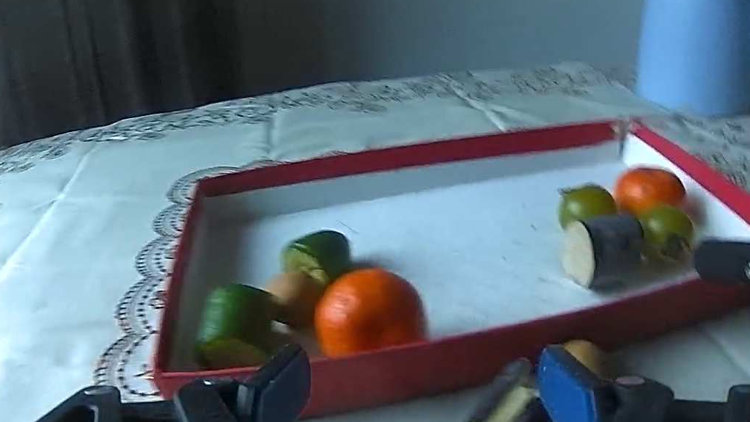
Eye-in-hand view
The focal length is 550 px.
If the green tomato near 586,202 and the orange near 369,307 swapped places, on which side of the orange near 369,307 would the green tomato near 586,202 then be in the image, left or right? Answer: Left
Reading across the image the way English is read, which one comes later, the orange near 369,307 or the green tomato near 586,202? Answer: The green tomato
